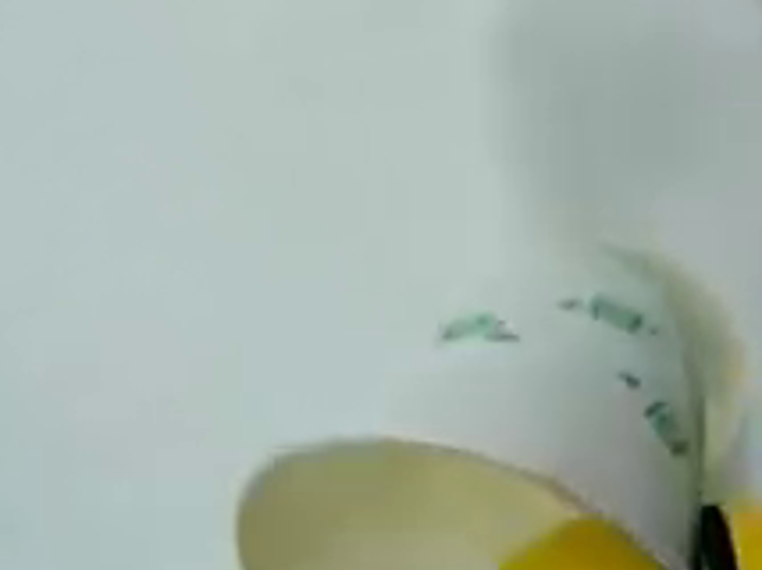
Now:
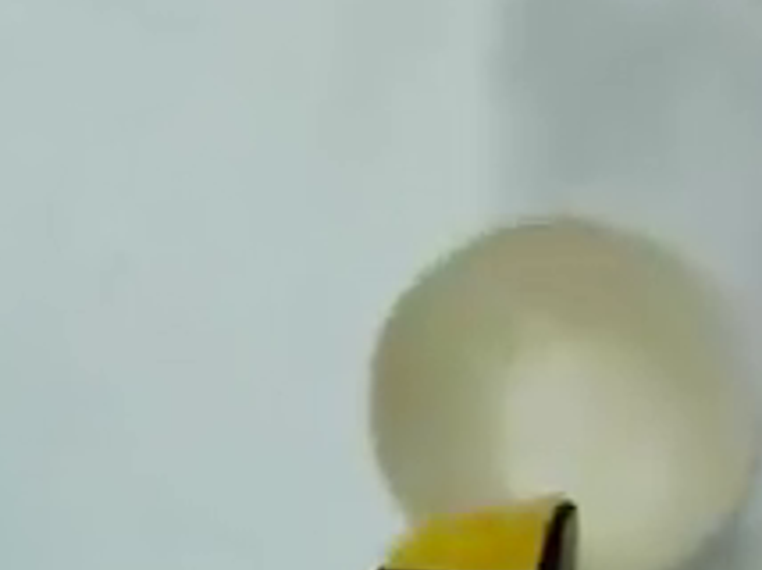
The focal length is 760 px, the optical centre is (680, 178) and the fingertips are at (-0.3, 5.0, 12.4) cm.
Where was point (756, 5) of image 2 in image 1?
[750, 29]
